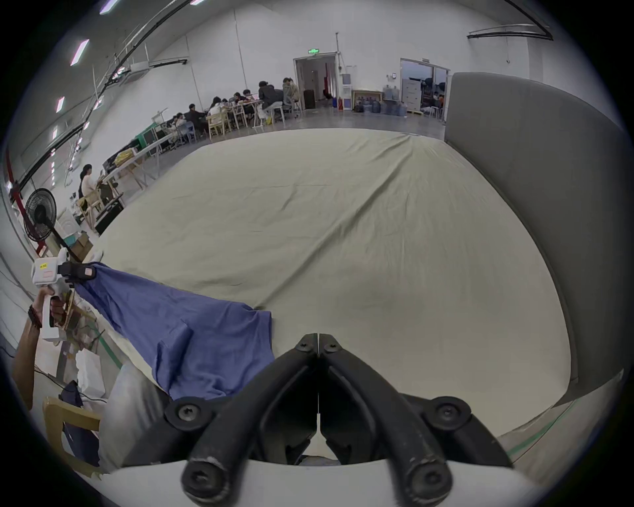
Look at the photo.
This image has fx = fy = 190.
how far away is the spot at pixel (x=153, y=238) from the camera in this shot
Tell me briefly.

About 18.6 in from the camera.

Which has the larger depth value, the spot at pixel (x=293, y=211) or the spot at pixel (x=449, y=390)? Tell me briefly.

The spot at pixel (x=293, y=211), I'd say.

How much distance separates the camera from the spot at pixel (x=269, y=335)? Answer in a sentence.

The depth is 10.3 in.

Verify: the spot at pixel (x=443, y=162) has smaller depth from the camera than the spot at pixel (x=280, y=101). (Y/N)

Y.

Distance from the spot at pixel (x=366, y=337) to the spot at pixel (x=280, y=101)? Tell me briefly.

Best guess: 208.9 in.

what depth is the spot at pixel (x=366, y=337) at
Tell me briefly.

Roughly 10.0 in.

